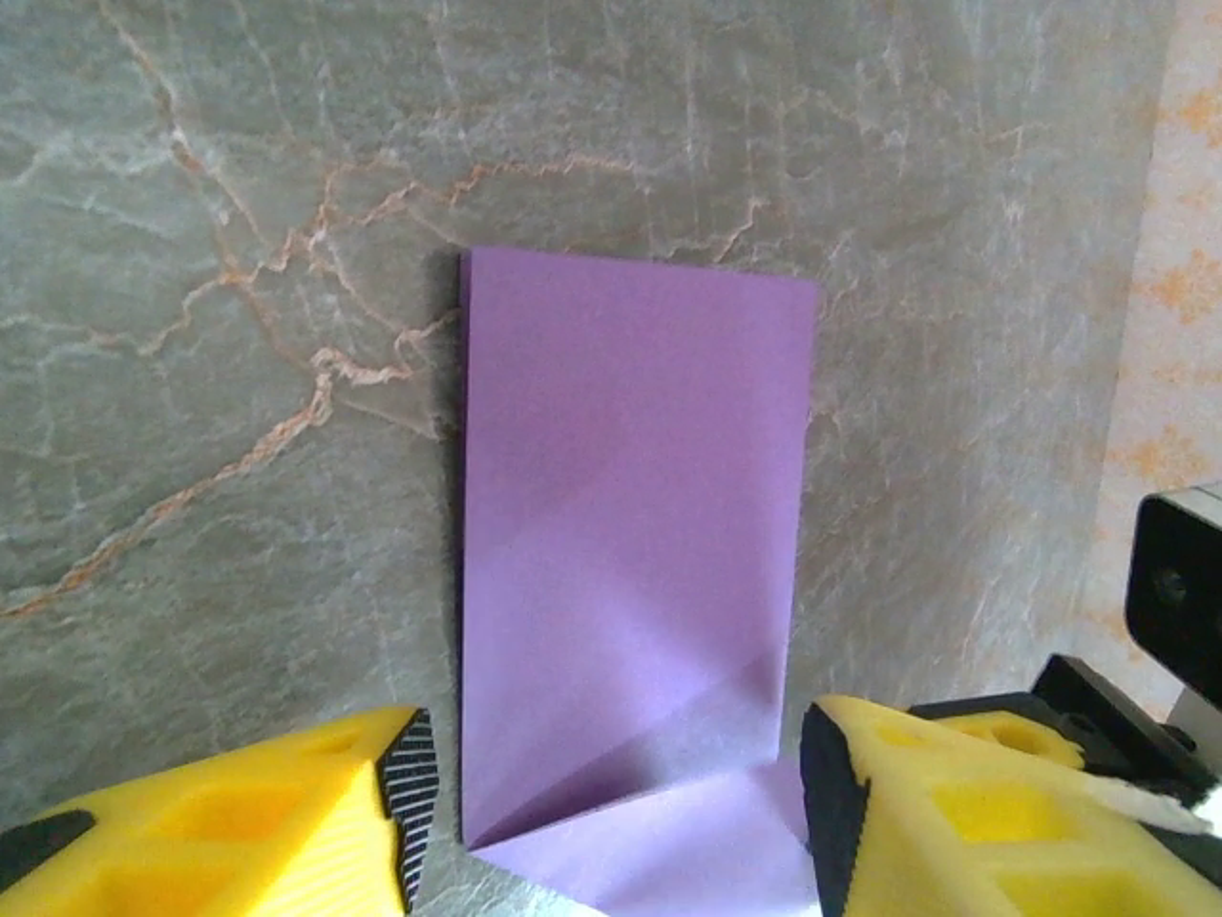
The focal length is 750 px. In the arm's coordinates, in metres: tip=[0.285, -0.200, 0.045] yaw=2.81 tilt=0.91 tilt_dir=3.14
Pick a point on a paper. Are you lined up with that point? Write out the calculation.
Paper: at (638, 405)
Spot straight below the gripper: (438, 660)
Gap right in the picture: about 0.042 m
Gap up in the picture: about 0.036 m
Picture right, in the arm's axes = (cos(yaw), sin(yaw)) = (cos(2.81), sin(2.81)) = (-0.946, 0.326)
Picture up, in the arm's axes = (-sin(yaw), cos(yaw)) = (-0.326, -0.946)
Move = gap right * picture right + gap up * picture up = 0.042 * (-0.946, 0.326) + 0.036 * (-0.326, -0.946) = (-0.051, -0.020) m
Target = tip + move = (0.285, -0.200) + (-0.051, -0.020) = (0.234, -0.220) m
Length of the move = sqrt((-0.051)^2 + (-0.020)^2) = 0.055 m
Lined up (within 0.02 m)? 0.055 >= 0.02, so no
